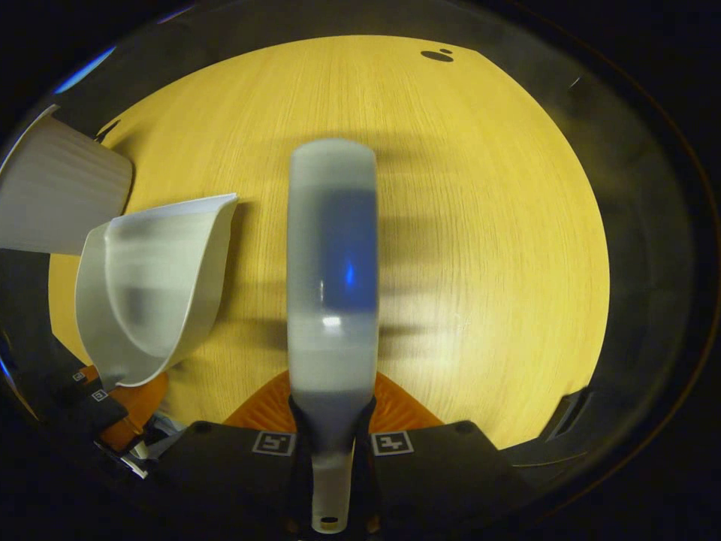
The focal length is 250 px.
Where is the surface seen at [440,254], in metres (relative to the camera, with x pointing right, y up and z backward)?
(0.063, 0.014, -0.182)

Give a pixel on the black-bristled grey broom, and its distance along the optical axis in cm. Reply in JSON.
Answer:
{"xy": [333, 270], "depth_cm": 8.5}

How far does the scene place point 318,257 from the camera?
8.5 cm

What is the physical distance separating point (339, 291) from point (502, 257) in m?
0.162

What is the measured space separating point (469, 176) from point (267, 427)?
0.243 meters

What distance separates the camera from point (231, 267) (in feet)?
0.601

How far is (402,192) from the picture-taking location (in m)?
0.187

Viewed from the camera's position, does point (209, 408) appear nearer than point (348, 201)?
No

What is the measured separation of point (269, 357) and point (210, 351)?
0.061 meters

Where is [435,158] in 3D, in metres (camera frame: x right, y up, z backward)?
(0.072, 0.114, -0.189)

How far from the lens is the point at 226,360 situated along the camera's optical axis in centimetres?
17.6

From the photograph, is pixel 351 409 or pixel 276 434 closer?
pixel 276 434

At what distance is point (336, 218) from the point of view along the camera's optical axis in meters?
0.085

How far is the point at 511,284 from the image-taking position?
0.178 metres

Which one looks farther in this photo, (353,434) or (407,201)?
(407,201)

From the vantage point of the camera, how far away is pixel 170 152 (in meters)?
0.195

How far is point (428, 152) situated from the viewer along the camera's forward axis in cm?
19.0

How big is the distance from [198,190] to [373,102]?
210mm
